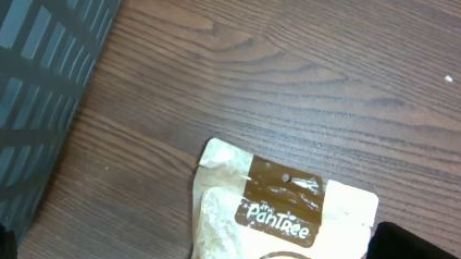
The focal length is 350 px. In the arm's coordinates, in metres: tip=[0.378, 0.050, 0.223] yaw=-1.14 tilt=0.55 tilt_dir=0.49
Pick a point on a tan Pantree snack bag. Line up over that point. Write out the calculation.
Tan Pantree snack bag: at (281, 230)
Where the gripper would land: (187, 178)
Gap right in the image: about 0.079 m
Gap up in the image: about -0.041 m
Image right, in the arm's axes = (cos(yaw), sin(yaw)) = (cos(-1.14), sin(-1.14)) = (0.418, -0.909)
Image up, in the arm's axes = (-sin(yaw), cos(yaw)) = (0.909, 0.418)
Move = gap right * image right + gap up * image up = 0.079 * (0.418, -0.909) + (-0.041) * (0.909, 0.418) = (-0.004, -0.089) m
Target = tip + move = (0.378, 0.050) + (-0.004, -0.089) = (0.374, -0.039) m
Distance to move = sqrt((-0.004)^2 + (-0.089)^2) = 0.089 m
Lined up to begin with (within 0.02 m)? 0.089 >= 0.02, so no
